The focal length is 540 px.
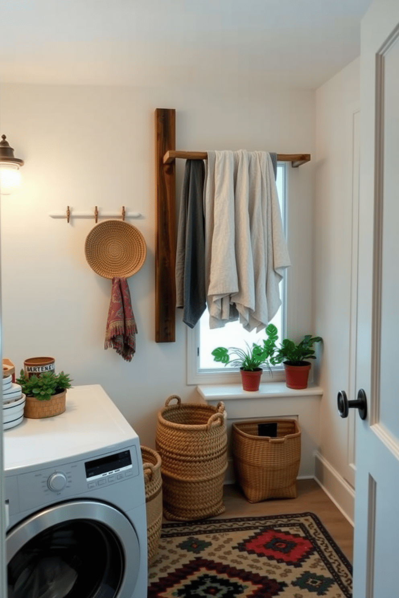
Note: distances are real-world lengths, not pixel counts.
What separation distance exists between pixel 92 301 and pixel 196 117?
3.85ft

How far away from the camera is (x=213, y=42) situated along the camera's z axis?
2369 mm

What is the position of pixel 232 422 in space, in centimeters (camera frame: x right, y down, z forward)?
(19, 70, 307)

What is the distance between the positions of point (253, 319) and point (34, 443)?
1.41 meters

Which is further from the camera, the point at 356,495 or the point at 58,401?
the point at 58,401

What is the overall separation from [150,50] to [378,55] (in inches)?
60.1

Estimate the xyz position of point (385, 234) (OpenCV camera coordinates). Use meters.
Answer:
(0.40, -0.14, 1.16)

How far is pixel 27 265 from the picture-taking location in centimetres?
290

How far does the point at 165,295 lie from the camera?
301 centimetres

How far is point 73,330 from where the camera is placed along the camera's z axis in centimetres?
298

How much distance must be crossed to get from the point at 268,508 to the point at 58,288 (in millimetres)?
1623

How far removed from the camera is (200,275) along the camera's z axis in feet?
9.37

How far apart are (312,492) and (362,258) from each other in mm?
2112

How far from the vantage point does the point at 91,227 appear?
2.96 metres

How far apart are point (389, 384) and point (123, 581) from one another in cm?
121

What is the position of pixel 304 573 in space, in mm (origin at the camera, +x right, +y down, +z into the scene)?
(441, 1153, 2273)

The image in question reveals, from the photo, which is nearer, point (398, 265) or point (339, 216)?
point (398, 265)

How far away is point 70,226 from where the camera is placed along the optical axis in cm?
294

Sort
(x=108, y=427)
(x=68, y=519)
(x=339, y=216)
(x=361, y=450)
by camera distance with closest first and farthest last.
(x=361, y=450) → (x=68, y=519) → (x=108, y=427) → (x=339, y=216)

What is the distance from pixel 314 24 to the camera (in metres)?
2.19

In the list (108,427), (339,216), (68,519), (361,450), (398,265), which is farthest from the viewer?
(339,216)

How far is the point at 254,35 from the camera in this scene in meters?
2.30
